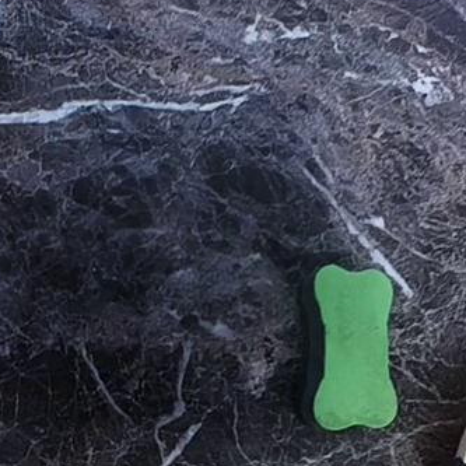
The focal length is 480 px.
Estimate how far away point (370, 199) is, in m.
0.24
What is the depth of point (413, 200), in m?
0.25
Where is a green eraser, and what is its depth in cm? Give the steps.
Pixel: (350, 391)
Edge pixels: (350, 272), (350, 426)
Span in the image = 426 - 272 = 154 px
Physical span: about 6.6 cm
Depth = focal length * physical span / span in the image = 480 * 6.6 / 154 = 20.6 cm
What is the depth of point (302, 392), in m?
0.20
